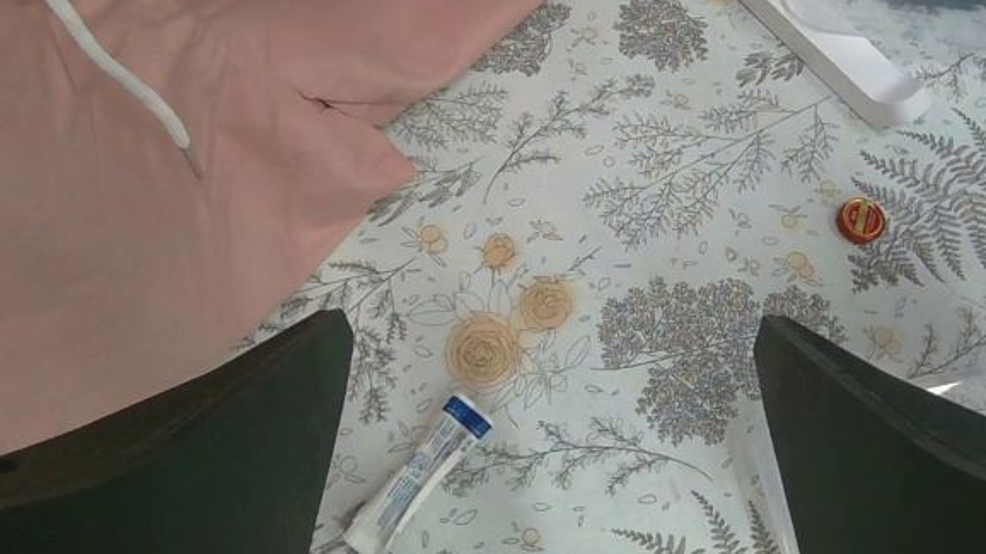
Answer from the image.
sideways alignment to the small tube at pixel <459, 425> ... Left: 50 millimetres
gripper advance to level with the small tube at pixel <459, 425> ... 77 millimetres
